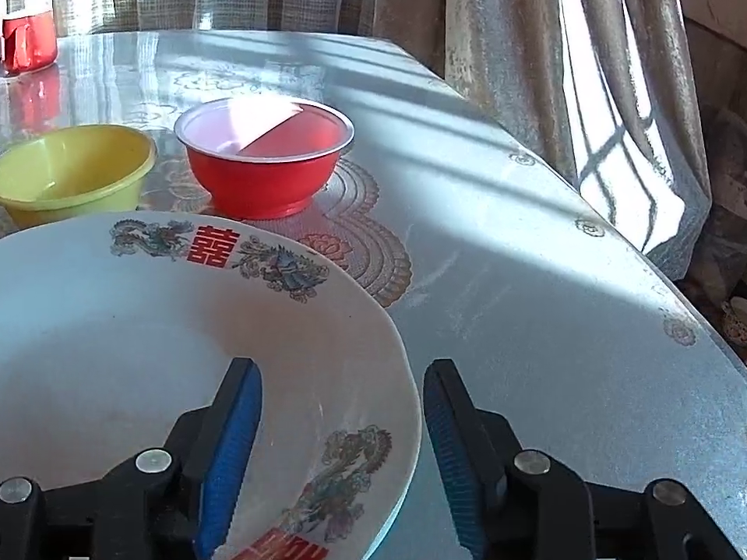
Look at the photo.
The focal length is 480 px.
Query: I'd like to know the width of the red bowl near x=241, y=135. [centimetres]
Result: 8.9 centimetres.
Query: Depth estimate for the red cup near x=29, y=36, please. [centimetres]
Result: 52.2 centimetres.
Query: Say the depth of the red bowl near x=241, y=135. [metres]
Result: 0.348 metres.
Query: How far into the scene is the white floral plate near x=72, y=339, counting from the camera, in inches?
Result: 7.0 inches.
